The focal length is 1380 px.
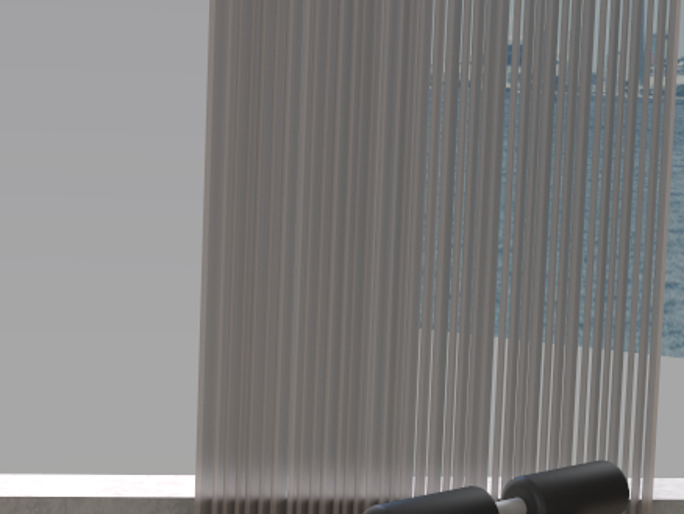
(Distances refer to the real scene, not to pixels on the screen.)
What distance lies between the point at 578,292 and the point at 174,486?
1.10 meters

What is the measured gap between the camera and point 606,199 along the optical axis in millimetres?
3321

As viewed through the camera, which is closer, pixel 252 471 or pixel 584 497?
pixel 584 497

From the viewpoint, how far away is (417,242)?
10.8 feet

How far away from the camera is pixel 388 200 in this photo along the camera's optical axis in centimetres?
327

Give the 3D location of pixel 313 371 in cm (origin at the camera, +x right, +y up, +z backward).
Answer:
(-7, -27, -331)

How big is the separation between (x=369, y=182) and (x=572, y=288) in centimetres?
55

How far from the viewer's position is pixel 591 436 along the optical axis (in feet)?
11.1

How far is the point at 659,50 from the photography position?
3.27m

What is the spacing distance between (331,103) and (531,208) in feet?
1.76

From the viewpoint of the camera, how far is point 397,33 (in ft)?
10.6

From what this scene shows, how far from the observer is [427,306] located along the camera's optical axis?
10.8 ft

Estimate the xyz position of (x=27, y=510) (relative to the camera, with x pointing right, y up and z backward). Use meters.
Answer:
(-0.75, -0.60, -3.31)

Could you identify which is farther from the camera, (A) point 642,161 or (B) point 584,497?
(A) point 642,161

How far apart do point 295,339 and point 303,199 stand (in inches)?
13.0

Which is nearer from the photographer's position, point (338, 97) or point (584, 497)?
point (584, 497)

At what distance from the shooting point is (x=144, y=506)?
3346 mm

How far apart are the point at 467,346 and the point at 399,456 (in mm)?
315

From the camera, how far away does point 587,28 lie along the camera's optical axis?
128 inches

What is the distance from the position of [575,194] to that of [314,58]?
700 mm

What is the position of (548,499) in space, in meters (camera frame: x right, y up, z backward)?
(0.28, -0.32, -1.88)
